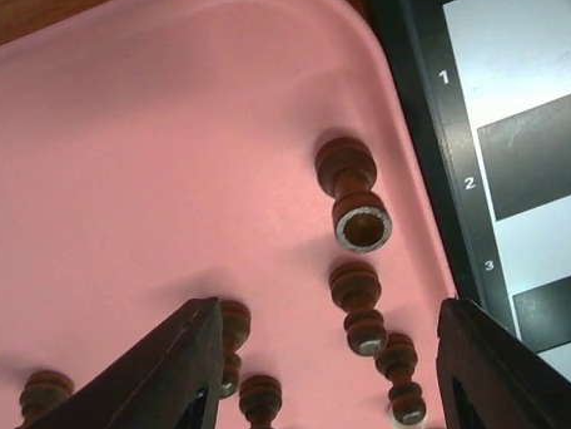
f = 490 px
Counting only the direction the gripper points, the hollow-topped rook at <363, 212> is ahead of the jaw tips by 0.022 m.
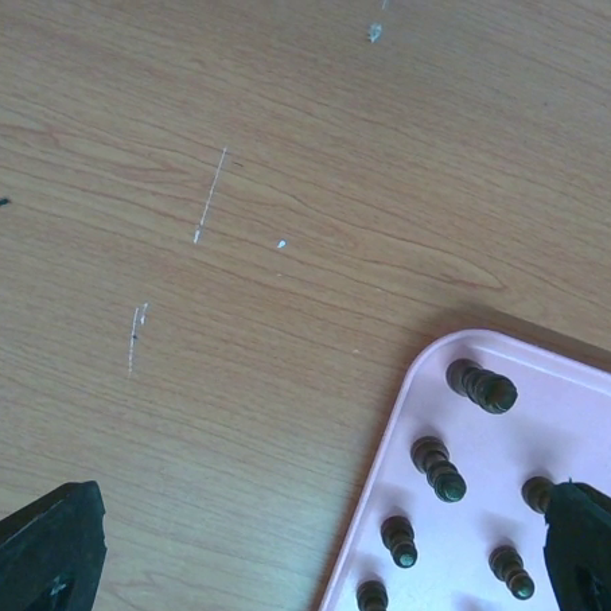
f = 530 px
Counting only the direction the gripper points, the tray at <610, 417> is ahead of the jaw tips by 0.142 m.
